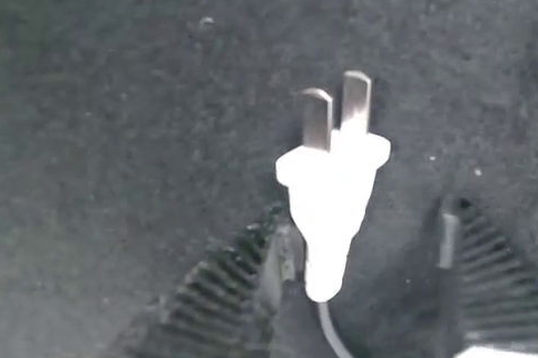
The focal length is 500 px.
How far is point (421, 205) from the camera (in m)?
0.118
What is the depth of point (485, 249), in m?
0.099
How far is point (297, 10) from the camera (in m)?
0.101
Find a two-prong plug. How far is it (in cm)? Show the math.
Location: (329, 181)
Opposite edges: (275, 163), (369, 198)
Apparent size = sqrt((369 - 275)^2 + (198 - 163)^2) = 100 px
True size: about 2.2 cm
Distance from the camera = focal length * true size / apparent size = 500 * 2.2 / 100 = 11.0 cm
